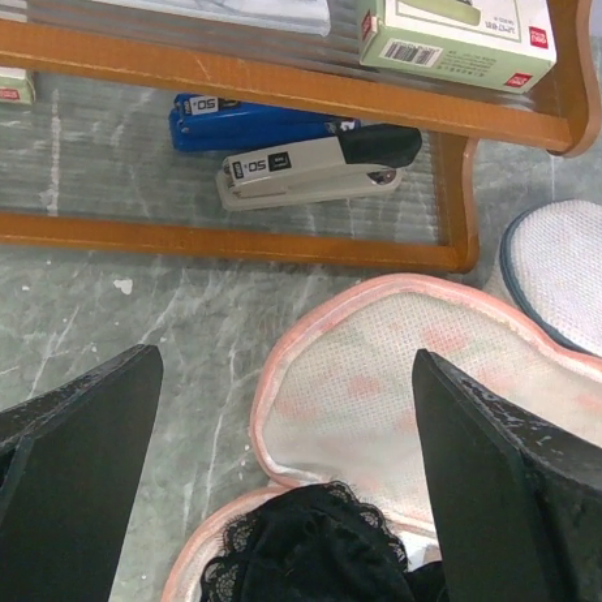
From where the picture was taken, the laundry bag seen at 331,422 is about 0.366m away.
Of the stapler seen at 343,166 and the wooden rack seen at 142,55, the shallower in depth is the wooden rack.
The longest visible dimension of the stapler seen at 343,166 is 0.149m.
